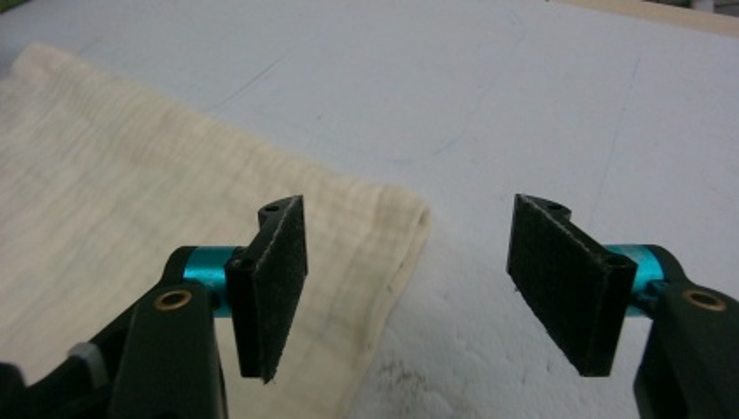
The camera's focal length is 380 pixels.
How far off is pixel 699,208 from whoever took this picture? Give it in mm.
Close to 165 millimeters.
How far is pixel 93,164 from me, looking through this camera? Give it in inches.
Looks like 7.9 inches.
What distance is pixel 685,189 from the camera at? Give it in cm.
Roughly 17.1 centimeters.
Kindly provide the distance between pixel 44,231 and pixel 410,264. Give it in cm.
About 17.0 centimeters, straight-line.
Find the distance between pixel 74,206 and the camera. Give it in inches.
Roughly 7.2 inches from the viewpoint.
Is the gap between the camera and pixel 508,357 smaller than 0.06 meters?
no
